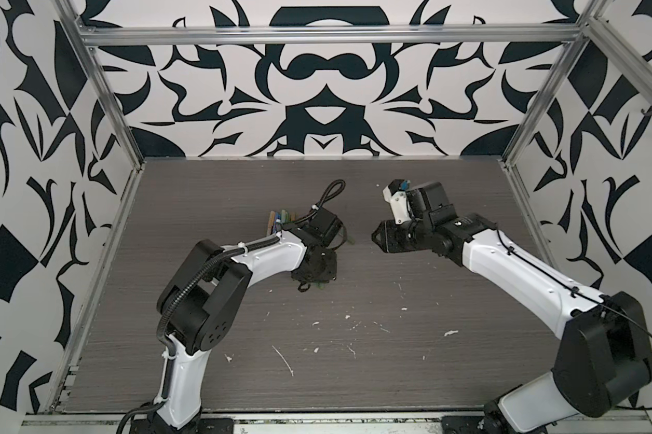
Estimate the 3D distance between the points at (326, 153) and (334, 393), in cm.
72.1
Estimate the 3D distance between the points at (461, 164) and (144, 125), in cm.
101.2
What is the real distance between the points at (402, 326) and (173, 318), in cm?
56.9
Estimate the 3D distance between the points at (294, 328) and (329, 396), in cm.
16.3
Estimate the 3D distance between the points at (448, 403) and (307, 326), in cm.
32.7
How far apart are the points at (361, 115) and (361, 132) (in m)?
0.062
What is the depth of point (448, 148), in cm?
127.6
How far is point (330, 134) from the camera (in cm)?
120.2
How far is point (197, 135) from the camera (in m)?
1.232
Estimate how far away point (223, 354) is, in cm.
85.8
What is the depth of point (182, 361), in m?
0.557
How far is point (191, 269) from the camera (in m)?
0.544
